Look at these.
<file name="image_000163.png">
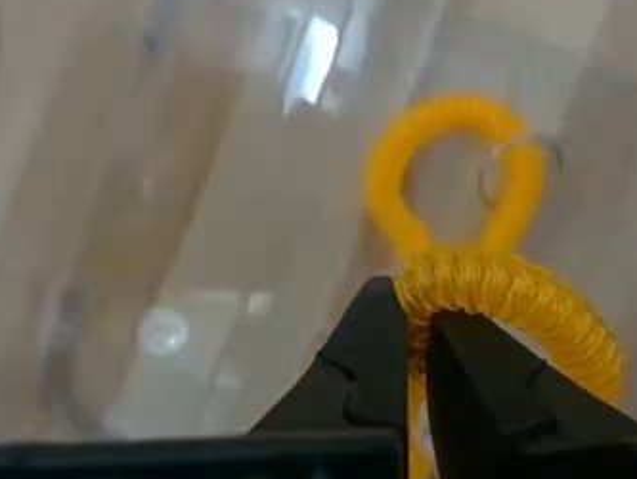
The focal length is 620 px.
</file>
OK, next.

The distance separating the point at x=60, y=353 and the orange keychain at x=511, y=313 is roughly 12.8 cm.
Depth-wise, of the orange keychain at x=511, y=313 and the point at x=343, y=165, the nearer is the orange keychain at x=511, y=313.
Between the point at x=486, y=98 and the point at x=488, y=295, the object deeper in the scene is the point at x=486, y=98.
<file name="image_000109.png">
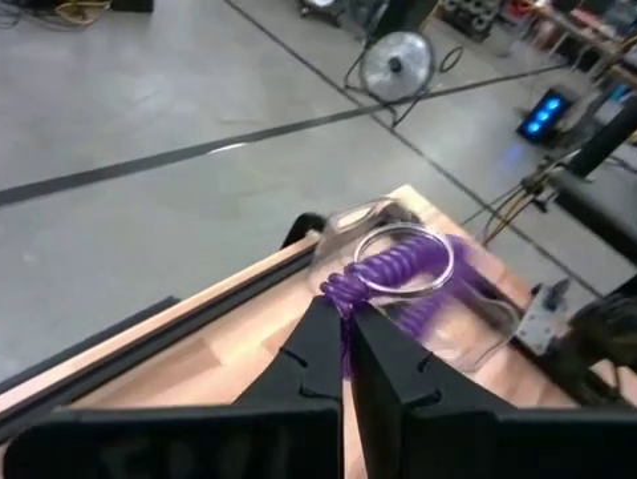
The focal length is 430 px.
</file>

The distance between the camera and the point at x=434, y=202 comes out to 265.5 cm.
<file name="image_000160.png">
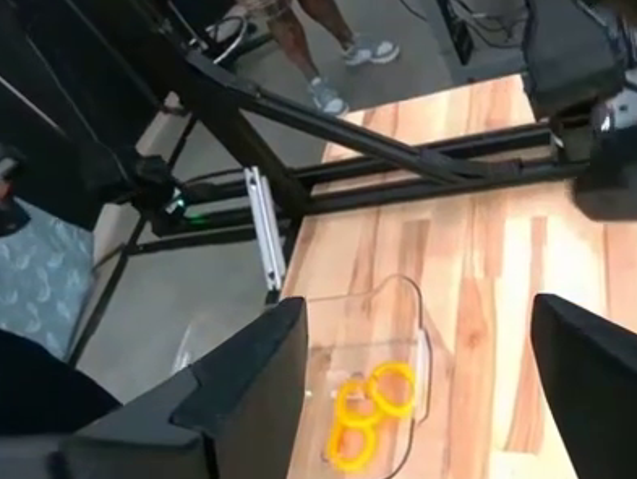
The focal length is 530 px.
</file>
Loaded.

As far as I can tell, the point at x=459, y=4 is 161.9 cm from the camera.
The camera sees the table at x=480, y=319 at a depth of 49.9 cm.
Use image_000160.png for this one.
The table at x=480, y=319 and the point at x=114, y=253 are 241.7 cm apart.
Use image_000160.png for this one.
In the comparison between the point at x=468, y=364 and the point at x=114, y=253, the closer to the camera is the point at x=468, y=364.
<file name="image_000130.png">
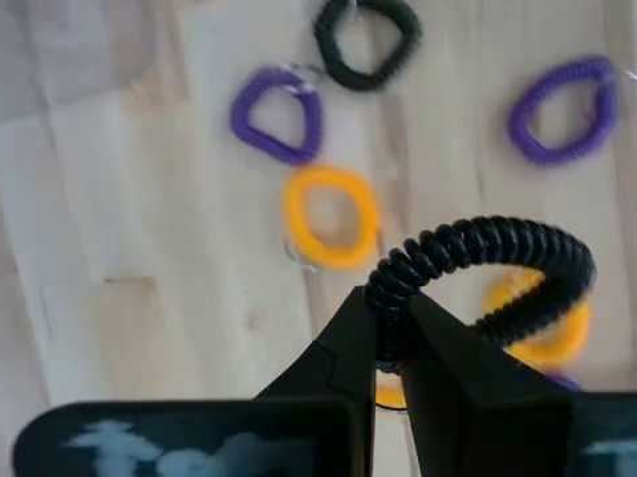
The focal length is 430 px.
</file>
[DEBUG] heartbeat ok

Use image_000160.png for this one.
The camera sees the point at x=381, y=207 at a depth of 65.7 cm.
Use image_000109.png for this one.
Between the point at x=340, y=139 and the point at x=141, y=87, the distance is 120.6 cm.
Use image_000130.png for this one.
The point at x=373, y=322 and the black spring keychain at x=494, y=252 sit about 3.4 cm from each other.
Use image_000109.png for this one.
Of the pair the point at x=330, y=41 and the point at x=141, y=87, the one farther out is the point at x=330, y=41.
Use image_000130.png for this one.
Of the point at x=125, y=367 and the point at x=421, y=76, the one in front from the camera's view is the point at x=421, y=76.
